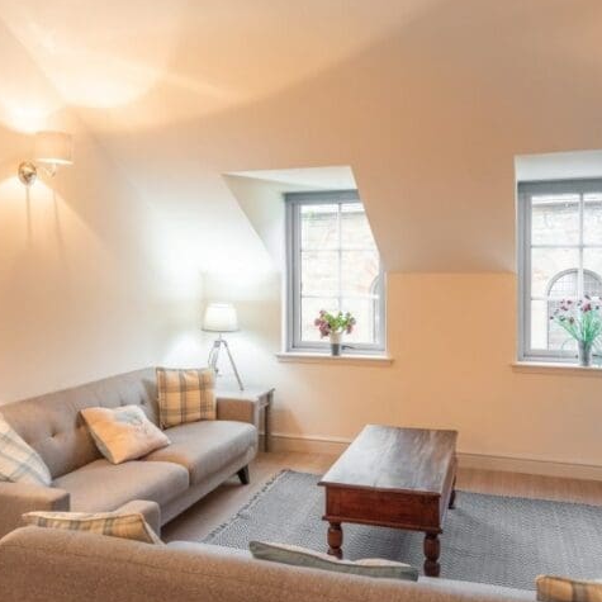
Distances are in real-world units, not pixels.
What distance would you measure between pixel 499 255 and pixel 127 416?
2.59m

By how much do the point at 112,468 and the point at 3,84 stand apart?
206 centimetres

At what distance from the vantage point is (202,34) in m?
2.87

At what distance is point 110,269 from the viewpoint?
390cm

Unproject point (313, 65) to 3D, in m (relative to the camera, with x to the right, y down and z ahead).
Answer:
(0.06, -1.20, 2.95)

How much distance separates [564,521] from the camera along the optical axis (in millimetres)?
3294

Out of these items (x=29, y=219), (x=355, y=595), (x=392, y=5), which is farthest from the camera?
(x=29, y=219)

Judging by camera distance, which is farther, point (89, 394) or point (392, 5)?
point (89, 394)

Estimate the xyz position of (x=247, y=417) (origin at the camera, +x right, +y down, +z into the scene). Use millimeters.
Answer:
(-360, 792, 4037)

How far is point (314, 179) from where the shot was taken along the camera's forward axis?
4.24 metres

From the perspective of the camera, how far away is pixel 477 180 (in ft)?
11.3

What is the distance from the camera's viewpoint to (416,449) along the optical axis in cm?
314

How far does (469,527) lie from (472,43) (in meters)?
2.51

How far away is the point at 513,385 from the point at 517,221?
116cm

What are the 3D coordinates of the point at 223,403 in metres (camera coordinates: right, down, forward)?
(-0.53, 0.71, 4.10)

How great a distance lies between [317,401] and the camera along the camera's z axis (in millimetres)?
4619

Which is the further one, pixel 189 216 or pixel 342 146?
pixel 189 216

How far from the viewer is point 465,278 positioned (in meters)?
4.17

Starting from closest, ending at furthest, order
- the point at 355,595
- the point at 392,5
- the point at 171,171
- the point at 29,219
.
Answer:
the point at 355,595 < the point at 392,5 < the point at 29,219 < the point at 171,171

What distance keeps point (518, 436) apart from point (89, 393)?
2.86 meters

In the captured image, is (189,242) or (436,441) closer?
(436,441)

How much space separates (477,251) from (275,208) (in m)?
1.64

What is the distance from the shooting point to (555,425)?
401 cm
